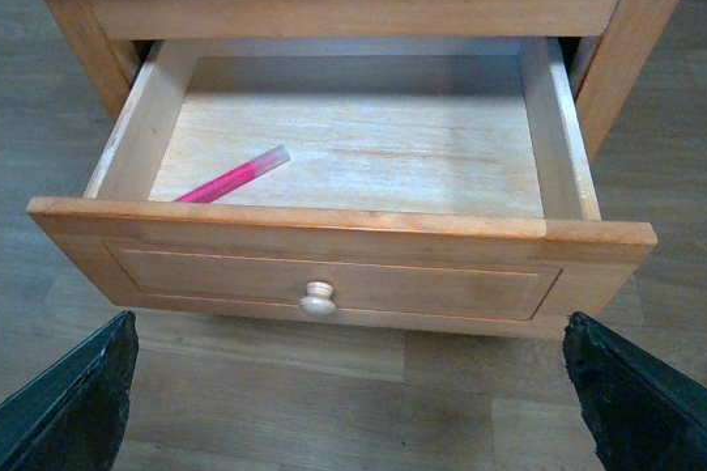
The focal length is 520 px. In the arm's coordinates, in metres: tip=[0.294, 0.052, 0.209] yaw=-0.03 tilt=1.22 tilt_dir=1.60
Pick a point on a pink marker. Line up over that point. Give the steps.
Pink marker: at (233, 174)
Spot straight below the gripper: below the picture
Error right in the picture: about -0.096 m
Error up in the picture: about 0.259 m
Picture right, in the arm's axes = (cos(yaw), sin(yaw)) = (cos(-0.03), sin(-0.03)) = (1.000, -0.030)
Picture up, in the arm's axes = (-sin(yaw), cos(yaw)) = (0.030, 1.000)
Move = error right * picture right + error up * picture up = -0.096 * (1.000, -0.030) + 0.259 * (0.030, 1.000) = (-0.088, 0.262) m
Target = tip + move = (0.294, 0.052) + (-0.088, 0.262) = (0.206, 0.314) m
Distance to move = sqrt((-0.088)^2 + 0.262^2) = 0.276 m
Already lined up (within 0.02 m)? 0.276 >= 0.02, so no
